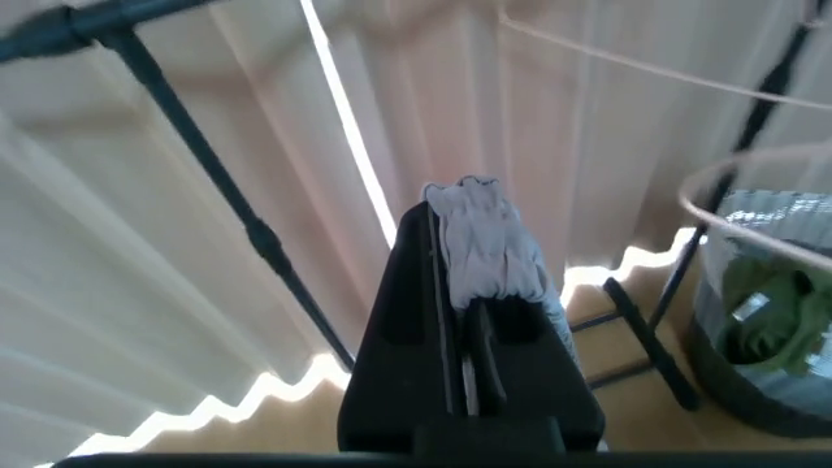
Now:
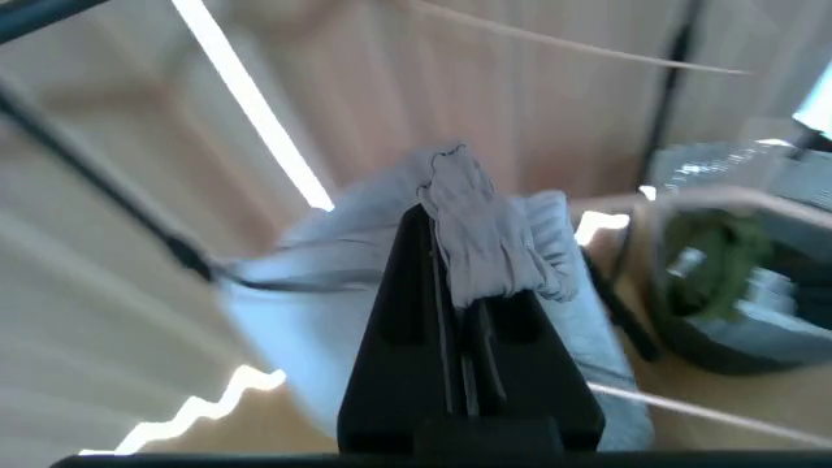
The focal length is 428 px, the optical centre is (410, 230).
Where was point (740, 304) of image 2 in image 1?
[810, 358]
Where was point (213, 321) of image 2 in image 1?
[253, 319]
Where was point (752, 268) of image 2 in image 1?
[827, 321]
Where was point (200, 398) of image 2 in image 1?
[218, 399]
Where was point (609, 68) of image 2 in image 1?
[677, 107]
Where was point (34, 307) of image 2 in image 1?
[90, 283]
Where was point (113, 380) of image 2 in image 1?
[145, 367]
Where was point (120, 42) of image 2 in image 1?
[231, 32]
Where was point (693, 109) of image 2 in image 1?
[751, 158]
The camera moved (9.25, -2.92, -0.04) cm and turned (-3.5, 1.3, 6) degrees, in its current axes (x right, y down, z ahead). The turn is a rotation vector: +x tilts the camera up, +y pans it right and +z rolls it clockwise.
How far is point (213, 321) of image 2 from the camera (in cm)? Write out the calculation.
Match in image 1: (253, 319)
Lens distortion: small
With the camera's turn undone = (253, 319) rotated by (3.5, -1.3, -6) degrees = (253, 309)
Disparity in x = 253 − 213 = 40 px
Pixels from centre = 253 − 410 = -157 px
Depth = (focal length × move right − pixels from centre × move ahead) ÷ disparity = (428 × 9.25 − (-157) × (-0.04)) ÷ 40 = (3959 − 6.28) ÷ 40 = 3952.72 ÷ 40 = 98.8 cm
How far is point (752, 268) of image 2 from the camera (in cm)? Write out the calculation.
Match in image 1: (827, 321)
Lens distortion: small
With the camera's turn undone = (827, 321) rotated by (3.5, -1.3, -6) degrees = (811, 250)
Disparity in x = 811 − 752 = 59 px
Pixels from centre = 811 − 410 = 401 px
Depth = (focal length × move right − pixels from centre × move ahead) ÷ disparity = (428 × 9.25 − 401 × (-0.04)) ÷ 59 = (3959 − (-16.04)) ÷ 59 = 3975.04 ÷ 59 = 67.4 cm
